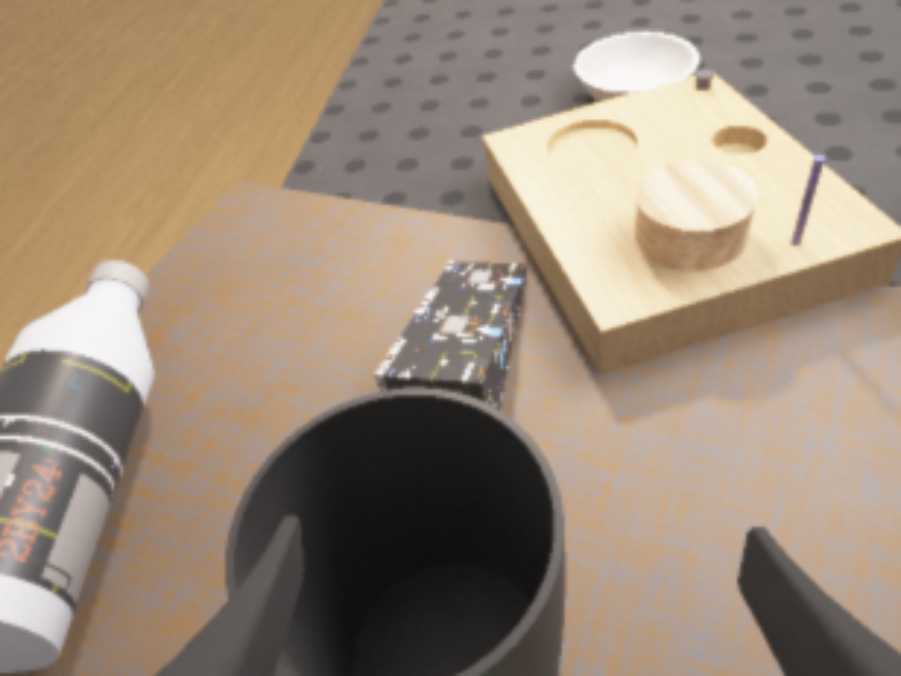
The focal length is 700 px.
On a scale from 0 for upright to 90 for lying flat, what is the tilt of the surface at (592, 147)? ~90 deg
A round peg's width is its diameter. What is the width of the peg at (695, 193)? ~5.4 cm
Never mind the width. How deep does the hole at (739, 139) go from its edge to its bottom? ~1.2 cm
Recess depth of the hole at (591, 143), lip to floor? ~0.6 cm
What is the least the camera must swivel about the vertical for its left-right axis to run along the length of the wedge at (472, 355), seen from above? ~79 deg
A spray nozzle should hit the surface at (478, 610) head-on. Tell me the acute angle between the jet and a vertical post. ~0 deg
